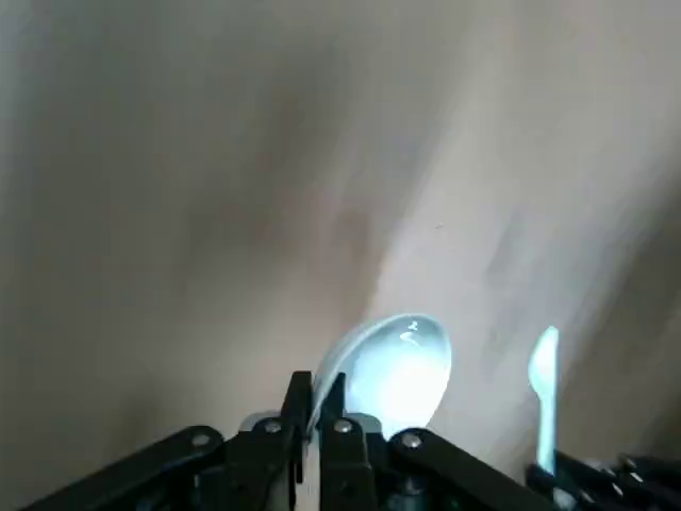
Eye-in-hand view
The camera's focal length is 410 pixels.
Please tell me the depth of the white crucible seen at (397, 365) as seen from the camera. (Unit: centimetres) 16.9
Need to know how much deeper point (575, 426) is than point (97, 333). (Unit: centimetres) 36.1
Which is more close to camera, point (531, 81) or point (71, 243)? point (71, 243)
